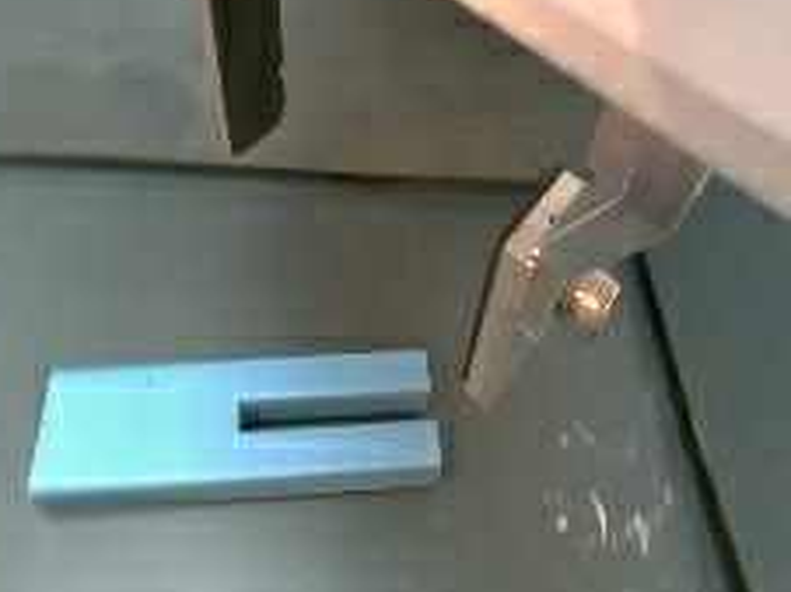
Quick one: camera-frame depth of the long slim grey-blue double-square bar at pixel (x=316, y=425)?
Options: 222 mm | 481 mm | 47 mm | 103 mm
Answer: 222 mm
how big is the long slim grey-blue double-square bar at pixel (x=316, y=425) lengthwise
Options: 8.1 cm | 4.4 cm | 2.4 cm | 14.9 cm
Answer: 14.9 cm
